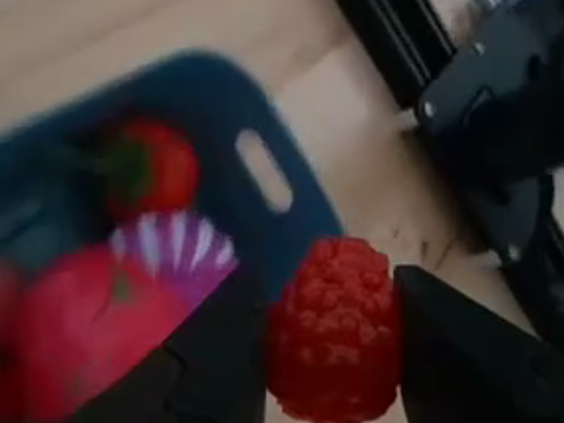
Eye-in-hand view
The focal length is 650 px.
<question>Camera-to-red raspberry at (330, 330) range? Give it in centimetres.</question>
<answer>9.2</answer>
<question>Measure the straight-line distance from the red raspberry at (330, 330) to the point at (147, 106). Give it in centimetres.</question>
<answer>15.4</answer>
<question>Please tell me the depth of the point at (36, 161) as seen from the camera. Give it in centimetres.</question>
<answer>20.4</answer>
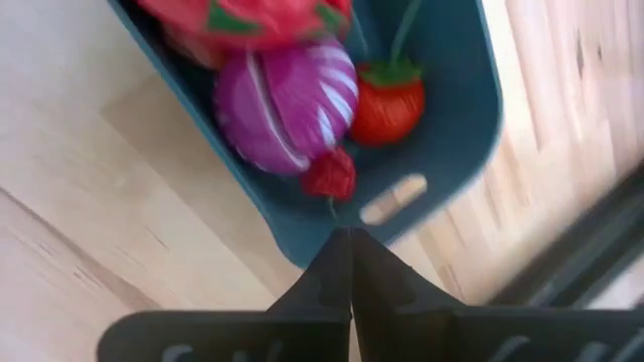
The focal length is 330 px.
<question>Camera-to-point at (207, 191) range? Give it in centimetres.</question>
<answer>15.2</answer>
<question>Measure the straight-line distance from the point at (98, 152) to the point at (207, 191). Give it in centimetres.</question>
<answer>4.6</answer>
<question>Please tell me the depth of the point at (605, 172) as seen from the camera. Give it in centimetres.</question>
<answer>27.8</answer>
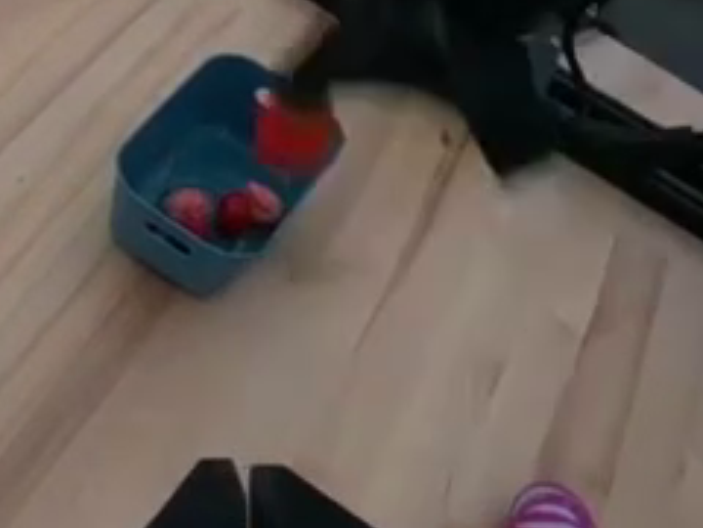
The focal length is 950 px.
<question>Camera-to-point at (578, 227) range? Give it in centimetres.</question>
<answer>77.9</answer>
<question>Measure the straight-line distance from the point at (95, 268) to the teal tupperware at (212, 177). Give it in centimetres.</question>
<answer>11.5</answer>
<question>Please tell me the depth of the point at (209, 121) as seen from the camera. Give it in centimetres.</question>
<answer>64.4</answer>
